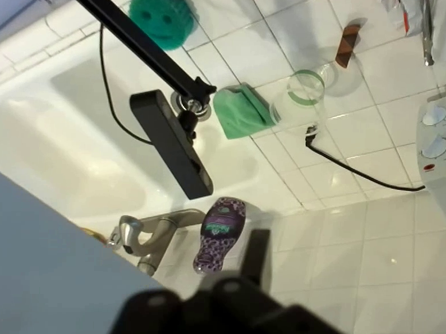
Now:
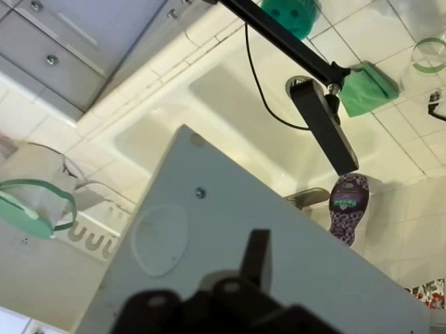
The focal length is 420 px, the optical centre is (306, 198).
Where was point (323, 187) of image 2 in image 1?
[199, 208]
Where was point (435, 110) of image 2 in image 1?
[313, 144]
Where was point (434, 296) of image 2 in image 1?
out of view
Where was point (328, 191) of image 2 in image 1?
[203, 213]
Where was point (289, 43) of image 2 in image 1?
[149, 51]
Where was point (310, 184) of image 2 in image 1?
[186, 205]
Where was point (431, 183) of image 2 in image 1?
[308, 216]
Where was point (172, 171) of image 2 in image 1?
out of view
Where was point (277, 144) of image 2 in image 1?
[154, 157]
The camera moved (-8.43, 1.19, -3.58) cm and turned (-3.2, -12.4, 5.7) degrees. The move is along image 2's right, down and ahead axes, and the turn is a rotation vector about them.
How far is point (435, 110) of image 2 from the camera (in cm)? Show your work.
In image 1: (313, 144)
Lens distortion: small
Without the rotation = (313, 144) rotated by (3.2, 12.4, -5.7) degrees = (399, 113)
Shift in x = 399 - 435 = -36 px
Pixels from centre = 399 - 306 = 93 px
Depth = (focal length * move right - pixels from centre * move ahead) / shift = (420 * (-8.43) - 93 * (-3.58)) / (-36) = (-3540.6 - (-332.94)) / (-36) = -3207.66 / (-36) = 89.1 cm
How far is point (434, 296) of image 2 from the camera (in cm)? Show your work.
In image 1: out of view, so can't triangulate
Depth by eye: about 81.9 cm
